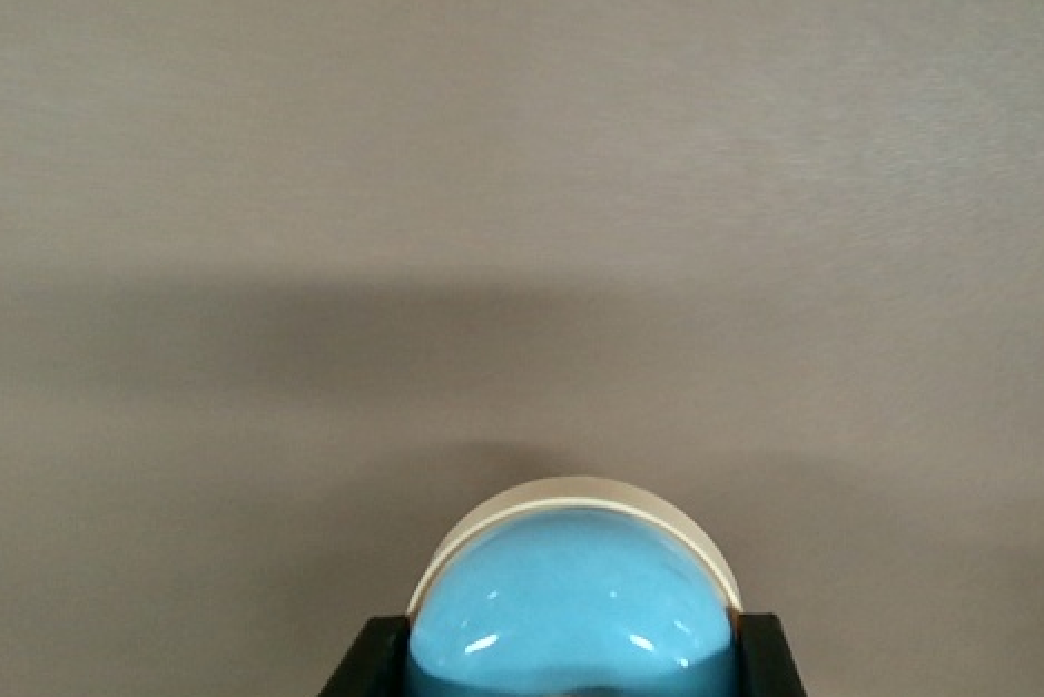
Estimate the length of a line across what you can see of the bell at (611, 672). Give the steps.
True size: about 5.1 cm
Edges: (410, 669), (735, 675)
Apparent size = sqrt((735 - 410)^2 + (675 - 669)^2) = 325 px
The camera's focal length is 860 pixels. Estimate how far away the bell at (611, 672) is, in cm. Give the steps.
Depth = focal length * true size / apparent size = 860 * 5.1 / 325 = 13.5 cm
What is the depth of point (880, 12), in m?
0.212
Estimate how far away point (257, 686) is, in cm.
23.0
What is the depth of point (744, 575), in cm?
22.6
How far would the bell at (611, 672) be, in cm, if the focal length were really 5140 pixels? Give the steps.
Depth = focal length * true size / apparent size = 5140 * 5.1 / 325 = 80.7 cm
